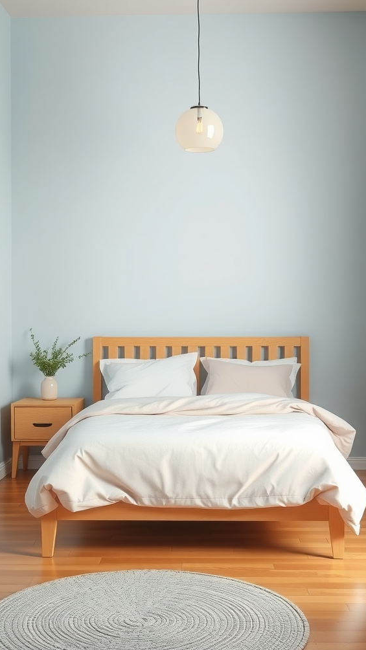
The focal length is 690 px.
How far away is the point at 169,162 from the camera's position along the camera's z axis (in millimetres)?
4831

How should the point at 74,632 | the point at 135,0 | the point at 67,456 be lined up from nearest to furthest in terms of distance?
the point at 74,632 < the point at 67,456 < the point at 135,0

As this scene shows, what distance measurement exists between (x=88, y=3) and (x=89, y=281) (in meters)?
1.86

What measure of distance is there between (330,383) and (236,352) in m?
0.69

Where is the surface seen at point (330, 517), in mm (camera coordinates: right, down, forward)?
(630, 823, 2957)

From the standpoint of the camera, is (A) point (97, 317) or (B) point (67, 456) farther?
(A) point (97, 317)

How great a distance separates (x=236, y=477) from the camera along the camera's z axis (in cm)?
293

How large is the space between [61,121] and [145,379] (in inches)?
75.9

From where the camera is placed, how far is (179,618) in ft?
7.69

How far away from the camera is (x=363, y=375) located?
480 cm

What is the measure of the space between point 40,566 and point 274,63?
11.9 ft

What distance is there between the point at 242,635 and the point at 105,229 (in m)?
3.20

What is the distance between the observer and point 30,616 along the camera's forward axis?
236 cm

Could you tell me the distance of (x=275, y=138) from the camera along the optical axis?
15.8ft

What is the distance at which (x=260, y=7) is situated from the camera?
4.69 meters

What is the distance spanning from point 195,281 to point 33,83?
70.6 inches

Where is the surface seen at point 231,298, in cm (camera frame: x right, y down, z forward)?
(34, -19, 484)

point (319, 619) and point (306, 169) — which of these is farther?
point (306, 169)

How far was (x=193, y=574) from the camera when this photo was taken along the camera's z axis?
2.76 metres

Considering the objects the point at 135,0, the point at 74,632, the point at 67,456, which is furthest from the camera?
the point at 135,0

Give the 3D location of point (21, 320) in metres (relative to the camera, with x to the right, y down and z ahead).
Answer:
(-1.14, -0.03, 4.90)

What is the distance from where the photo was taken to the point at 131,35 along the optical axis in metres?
4.82
